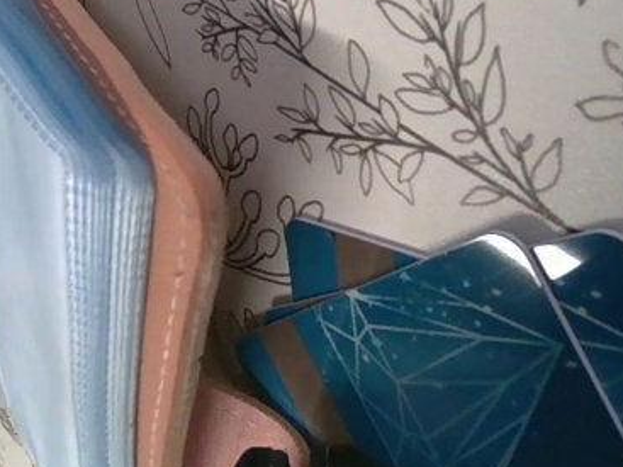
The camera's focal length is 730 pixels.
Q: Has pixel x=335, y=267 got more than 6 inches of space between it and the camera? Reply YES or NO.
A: NO
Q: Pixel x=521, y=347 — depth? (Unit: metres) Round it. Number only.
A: 0.07
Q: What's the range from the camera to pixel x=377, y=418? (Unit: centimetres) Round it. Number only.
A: 9
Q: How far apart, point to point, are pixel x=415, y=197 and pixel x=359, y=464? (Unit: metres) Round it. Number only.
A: 0.03
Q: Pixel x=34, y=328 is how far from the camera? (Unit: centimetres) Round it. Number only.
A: 11
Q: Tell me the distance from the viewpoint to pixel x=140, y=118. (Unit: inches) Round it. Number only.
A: 3
